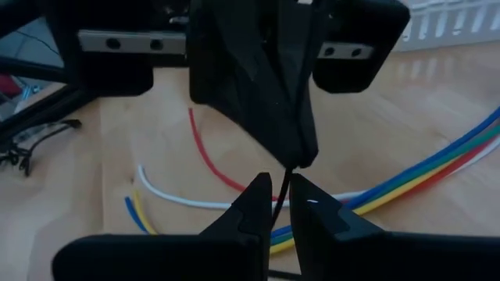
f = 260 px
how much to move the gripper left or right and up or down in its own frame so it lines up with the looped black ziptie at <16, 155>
left 34.9 centimeters, down 9.3 centimeters
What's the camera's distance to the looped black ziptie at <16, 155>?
around 36.5 centimeters
